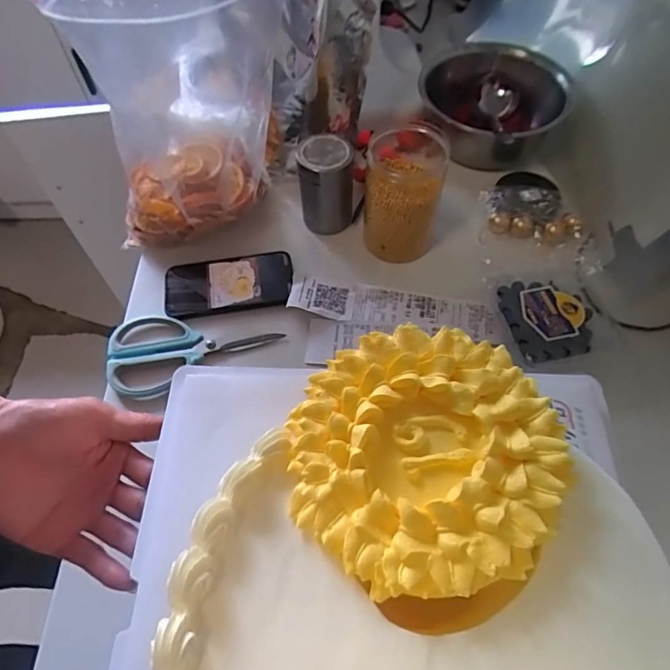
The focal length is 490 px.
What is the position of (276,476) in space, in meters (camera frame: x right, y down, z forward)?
(-0.028, 0.068, 0.234)

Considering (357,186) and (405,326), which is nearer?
(405,326)

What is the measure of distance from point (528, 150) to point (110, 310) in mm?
1642

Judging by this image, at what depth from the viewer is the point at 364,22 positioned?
54.8 centimetres

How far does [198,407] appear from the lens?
347mm

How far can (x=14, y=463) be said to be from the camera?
0.33 meters

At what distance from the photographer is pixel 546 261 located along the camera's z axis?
57.3cm

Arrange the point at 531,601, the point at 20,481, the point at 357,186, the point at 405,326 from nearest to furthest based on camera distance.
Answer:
the point at 531,601, the point at 405,326, the point at 20,481, the point at 357,186

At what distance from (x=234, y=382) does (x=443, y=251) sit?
35.9cm

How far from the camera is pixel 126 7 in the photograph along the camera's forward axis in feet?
1.19

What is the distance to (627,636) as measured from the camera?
19.8 centimetres

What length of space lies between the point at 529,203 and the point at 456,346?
1.426ft

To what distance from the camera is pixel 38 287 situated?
185.4cm

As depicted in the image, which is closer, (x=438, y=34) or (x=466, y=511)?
(x=466, y=511)

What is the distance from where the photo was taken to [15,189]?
58.50 inches

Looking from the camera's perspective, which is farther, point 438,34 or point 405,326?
point 438,34

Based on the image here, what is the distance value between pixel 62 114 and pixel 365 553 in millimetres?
920

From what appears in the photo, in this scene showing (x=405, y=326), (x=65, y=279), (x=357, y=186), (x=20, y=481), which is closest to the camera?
(x=405, y=326)

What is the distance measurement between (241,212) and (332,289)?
0.477ft

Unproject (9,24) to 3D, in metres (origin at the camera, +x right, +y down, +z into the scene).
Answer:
(-0.774, -0.738, 1.159)

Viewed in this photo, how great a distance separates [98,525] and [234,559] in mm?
181

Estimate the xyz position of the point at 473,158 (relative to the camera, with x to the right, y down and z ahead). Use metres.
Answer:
(0.188, -0.240, 0.662)

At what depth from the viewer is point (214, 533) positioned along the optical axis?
0.695 feet
